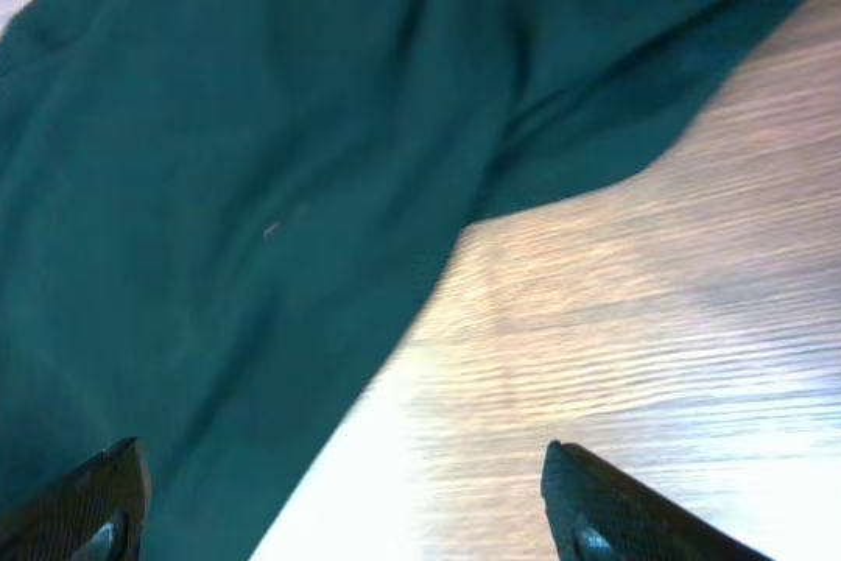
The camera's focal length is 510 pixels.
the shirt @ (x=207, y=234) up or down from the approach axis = Down.
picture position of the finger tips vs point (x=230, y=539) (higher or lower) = Higher.
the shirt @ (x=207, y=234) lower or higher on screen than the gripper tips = Higher.
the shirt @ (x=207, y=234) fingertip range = 21.0 centimeters.
